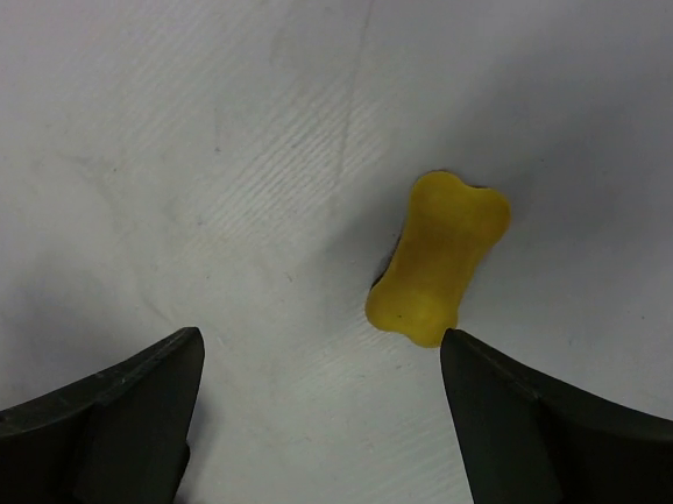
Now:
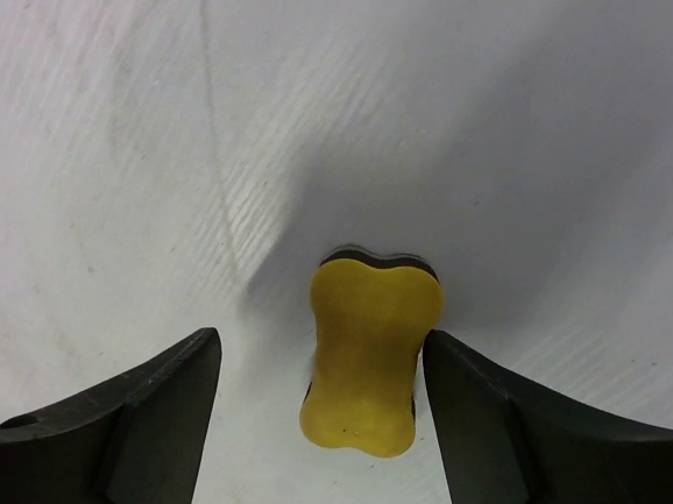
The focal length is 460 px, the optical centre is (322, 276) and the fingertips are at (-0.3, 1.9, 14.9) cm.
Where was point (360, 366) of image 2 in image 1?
[430, 263]
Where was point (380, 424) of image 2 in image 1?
[430, 317]
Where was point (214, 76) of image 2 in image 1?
[373, 17]
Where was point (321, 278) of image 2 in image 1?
[424, 183]
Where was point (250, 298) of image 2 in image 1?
[344, 200]
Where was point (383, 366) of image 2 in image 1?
[448, 267]
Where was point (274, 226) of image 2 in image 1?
[382, 144]
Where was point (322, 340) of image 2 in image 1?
[407, 235]
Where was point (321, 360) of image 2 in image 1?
[401, 252]
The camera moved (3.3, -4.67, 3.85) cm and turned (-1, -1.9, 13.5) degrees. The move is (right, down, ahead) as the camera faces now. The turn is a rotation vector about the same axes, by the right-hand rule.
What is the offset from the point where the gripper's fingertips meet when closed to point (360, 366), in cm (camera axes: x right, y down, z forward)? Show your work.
In image 1: (430, 263)
Lens distortion: small
With the camera's turn undone = (430, 263) rotated by (1, 1.9, -13.5) degrees = (439, 228)
Shift in y = 228 - 366 = -138 px
Pixels from centre = 228 - 276 = -48 px
Depth = (focal length * move down - pixels from centre * move ahead) / shift = (460 * (-4.67) - (-48) * 3.85) / (-138) = (-2148.2 - (-184.8)) / (-138) = -1963.4 / (-138) = 14.2 cm
Right of the camera = (x - centre x) * depth / focal length = (360 - 322) * 14.2 / 460 = 1.2 cm
Down from the camera = (y - centre y) * depth / focal length = (366 - 276) * 14.2 / 460 = 2.8 cm
Offset = (right, down, depth) - fingertips = (1.2, 2.8, 14.2) - (-0.3, 1.9, 14.9) = (1.5, 0.9, -0.7) cm
Between the fingers? yes
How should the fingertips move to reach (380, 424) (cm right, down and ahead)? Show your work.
In image 1: (430, 317)
Lens distortion: small
With the camera's turn undone = (430, 317) rotated by (1, 1.9, -13.5) degrees = (452, 281)
Shift in y = 281 - 424 = -143 px
Pixels from centre = 281 - 276 = 5 px
Depth = (focal length * move down - pixels from centre * move ahead) / shift = (460 * (-4.67) - 5 * 3.85) / (-143) = (-2148.2 - 19.25) / (-143) = -2167.45 / (-143) = 15.2 cm
Right of the camera = (x - centre x) * depth / focal length = (380 - 322) * 15.2 / 460 = 1.9 cm
Down from the camera = (y - centre y) * depth / focal length = (424 - 276) * 15.2 / 460 = 4.9 cm
Offset = (right, down, depth) - fingertips = (1.9, 4.9, 15.2) - (-0.3, 1.9, 14.9) = (2.2, 3.0, 0.3) cm
Between the fingers? no
